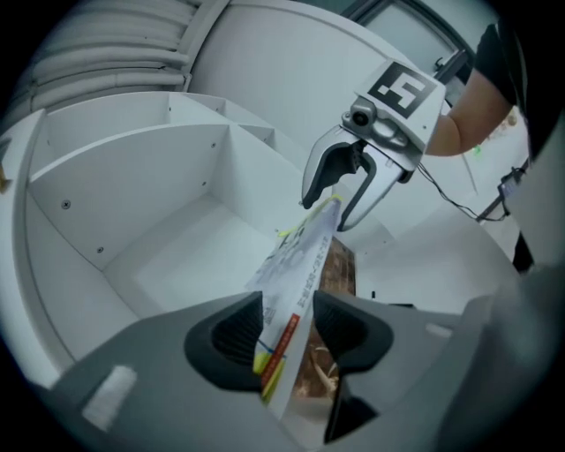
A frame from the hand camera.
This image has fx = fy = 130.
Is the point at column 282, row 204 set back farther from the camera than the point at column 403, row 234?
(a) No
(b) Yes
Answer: a
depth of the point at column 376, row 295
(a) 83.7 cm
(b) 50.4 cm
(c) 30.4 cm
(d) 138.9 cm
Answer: b
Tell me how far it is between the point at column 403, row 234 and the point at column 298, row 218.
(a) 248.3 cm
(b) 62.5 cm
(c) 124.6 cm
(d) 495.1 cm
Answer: b
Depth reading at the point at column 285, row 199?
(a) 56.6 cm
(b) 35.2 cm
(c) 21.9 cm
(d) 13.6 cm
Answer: b
